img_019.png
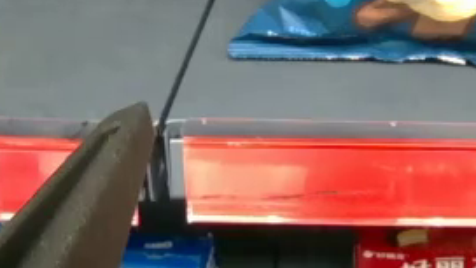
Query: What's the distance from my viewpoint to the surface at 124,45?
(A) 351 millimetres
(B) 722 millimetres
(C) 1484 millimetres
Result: A
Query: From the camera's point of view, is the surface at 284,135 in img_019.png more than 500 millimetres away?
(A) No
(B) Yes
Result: A
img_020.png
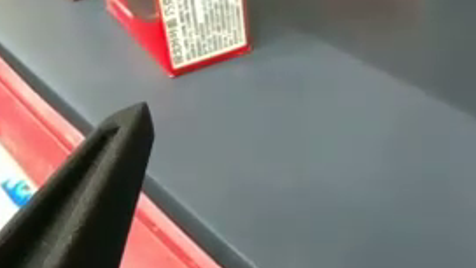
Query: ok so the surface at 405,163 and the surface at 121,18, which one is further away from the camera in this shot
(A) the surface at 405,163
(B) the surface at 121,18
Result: B
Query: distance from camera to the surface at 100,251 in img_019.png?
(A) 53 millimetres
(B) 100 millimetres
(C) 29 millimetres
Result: B
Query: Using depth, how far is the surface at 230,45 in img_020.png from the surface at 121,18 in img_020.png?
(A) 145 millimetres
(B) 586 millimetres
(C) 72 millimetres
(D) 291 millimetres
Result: C
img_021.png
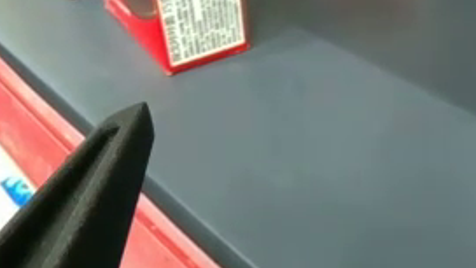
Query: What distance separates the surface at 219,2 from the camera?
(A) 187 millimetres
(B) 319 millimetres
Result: B
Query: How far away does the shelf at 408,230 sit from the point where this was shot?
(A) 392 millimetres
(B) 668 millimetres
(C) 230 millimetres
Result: C
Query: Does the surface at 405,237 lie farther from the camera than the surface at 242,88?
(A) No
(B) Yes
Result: A
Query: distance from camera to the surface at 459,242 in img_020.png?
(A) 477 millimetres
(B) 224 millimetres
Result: B
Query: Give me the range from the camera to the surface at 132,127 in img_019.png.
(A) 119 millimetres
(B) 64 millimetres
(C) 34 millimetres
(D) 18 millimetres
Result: A
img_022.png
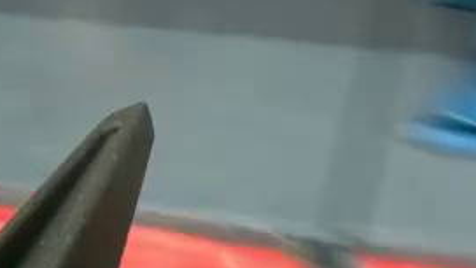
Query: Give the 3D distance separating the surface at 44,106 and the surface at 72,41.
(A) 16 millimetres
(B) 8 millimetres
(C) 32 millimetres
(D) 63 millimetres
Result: D
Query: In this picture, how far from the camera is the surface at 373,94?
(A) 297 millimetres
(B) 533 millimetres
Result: A
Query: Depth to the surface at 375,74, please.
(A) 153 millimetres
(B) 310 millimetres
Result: B
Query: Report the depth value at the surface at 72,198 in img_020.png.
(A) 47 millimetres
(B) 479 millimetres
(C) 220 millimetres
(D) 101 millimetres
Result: D
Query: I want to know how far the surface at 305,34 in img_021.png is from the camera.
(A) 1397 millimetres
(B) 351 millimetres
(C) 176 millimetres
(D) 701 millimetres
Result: B
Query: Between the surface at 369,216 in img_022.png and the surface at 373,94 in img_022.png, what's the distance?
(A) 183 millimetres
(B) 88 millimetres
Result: B
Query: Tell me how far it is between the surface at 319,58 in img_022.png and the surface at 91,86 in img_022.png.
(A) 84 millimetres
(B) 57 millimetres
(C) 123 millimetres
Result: C
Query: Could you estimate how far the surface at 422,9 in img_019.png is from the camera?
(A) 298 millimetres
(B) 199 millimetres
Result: A
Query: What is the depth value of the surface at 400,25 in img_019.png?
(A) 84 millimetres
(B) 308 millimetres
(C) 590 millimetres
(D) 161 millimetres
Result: B
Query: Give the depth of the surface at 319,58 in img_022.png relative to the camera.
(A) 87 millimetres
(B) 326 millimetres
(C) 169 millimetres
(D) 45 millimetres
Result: B
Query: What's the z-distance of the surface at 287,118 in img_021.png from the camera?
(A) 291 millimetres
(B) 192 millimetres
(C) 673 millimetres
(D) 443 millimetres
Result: A
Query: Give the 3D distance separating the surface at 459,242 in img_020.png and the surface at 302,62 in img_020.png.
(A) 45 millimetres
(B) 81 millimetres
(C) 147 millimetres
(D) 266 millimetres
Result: C
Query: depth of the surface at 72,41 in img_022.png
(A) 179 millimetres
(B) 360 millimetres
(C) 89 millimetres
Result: B
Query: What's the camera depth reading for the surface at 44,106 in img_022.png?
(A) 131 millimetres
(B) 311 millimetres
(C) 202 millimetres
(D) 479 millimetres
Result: B
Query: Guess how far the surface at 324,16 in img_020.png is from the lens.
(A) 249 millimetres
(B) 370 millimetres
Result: B
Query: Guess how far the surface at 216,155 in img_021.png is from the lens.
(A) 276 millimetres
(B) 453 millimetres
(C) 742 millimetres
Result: A
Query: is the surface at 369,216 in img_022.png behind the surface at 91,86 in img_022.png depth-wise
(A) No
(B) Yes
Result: A
